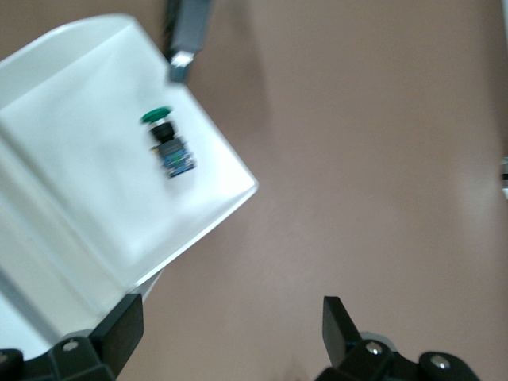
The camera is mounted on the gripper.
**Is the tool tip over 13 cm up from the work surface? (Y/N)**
Y

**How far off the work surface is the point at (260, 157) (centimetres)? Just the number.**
0.0

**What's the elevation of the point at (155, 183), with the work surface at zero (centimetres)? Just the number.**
6.4

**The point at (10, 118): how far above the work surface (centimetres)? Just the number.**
7.0

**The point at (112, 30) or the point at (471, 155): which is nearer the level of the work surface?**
point at (471, 155)

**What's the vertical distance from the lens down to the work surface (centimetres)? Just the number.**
46.4

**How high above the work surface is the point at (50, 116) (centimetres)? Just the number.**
6.9

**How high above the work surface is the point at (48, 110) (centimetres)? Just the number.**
6.9

